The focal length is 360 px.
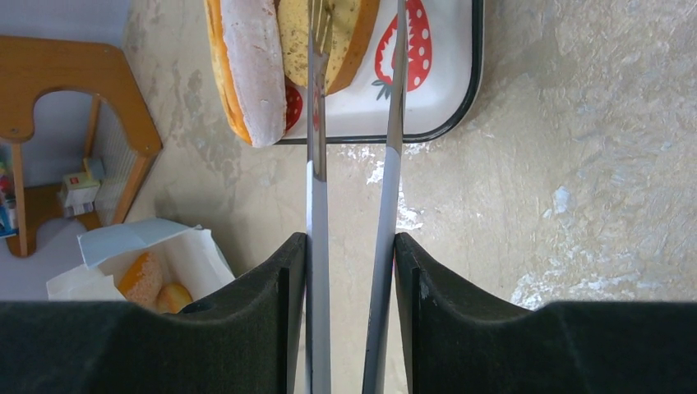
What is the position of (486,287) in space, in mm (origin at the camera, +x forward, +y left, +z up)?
(246, -91, -60)

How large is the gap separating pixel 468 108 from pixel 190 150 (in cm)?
38.7

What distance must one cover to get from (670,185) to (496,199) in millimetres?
86

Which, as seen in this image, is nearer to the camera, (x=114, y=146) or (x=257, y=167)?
(x=257, y=167)

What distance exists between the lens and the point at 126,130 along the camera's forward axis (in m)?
0.49

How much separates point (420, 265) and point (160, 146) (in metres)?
0.52

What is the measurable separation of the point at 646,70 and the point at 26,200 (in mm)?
1042

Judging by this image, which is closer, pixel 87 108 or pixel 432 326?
pixel 432 326

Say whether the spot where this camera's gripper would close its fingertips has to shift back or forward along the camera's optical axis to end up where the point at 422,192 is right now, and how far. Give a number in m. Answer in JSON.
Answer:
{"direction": "forward", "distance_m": 0.113}

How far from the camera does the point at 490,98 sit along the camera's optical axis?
217 mm

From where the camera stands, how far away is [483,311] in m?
0.07

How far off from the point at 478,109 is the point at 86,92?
1.740 feet

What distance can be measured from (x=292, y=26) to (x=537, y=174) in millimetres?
203

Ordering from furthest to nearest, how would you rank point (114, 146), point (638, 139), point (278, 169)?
point (114, 146) > point (278, 169) > point (638, 139)

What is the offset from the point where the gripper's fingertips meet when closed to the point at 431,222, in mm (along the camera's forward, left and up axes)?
(113, -58, 1)

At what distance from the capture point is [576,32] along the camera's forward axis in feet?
0.60

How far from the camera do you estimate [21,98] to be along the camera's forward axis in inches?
16.86

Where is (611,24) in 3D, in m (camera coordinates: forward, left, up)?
(0.172, -0.126, 0.088)

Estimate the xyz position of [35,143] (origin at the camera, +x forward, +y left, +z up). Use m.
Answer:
(0.655, 0.598, 0.110)

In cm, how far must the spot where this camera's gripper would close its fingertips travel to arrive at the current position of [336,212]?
17.4

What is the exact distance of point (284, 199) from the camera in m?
0.37

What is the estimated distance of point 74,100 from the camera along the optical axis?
602 mm

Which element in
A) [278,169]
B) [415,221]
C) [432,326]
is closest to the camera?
[432,326]

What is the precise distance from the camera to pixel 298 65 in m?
0.27

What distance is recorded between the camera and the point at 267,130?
0.954ft

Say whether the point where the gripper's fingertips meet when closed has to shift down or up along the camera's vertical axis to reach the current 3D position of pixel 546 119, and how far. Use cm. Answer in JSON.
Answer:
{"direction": "up", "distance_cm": 6.3}
